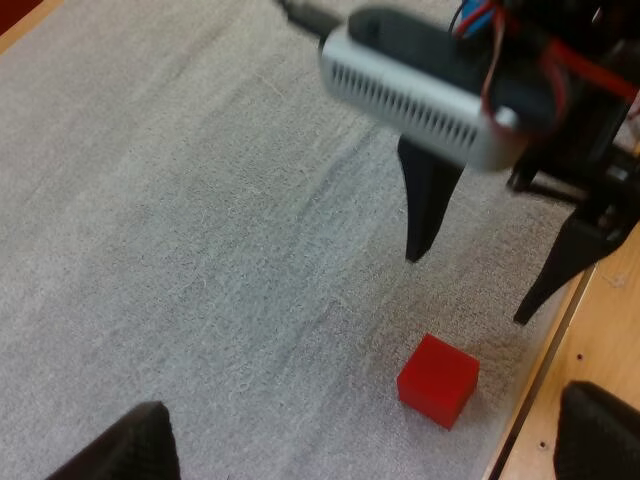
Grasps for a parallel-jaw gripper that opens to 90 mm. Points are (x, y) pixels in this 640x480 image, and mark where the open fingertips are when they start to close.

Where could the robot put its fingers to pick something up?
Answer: [[398, 365], [481, 413]]

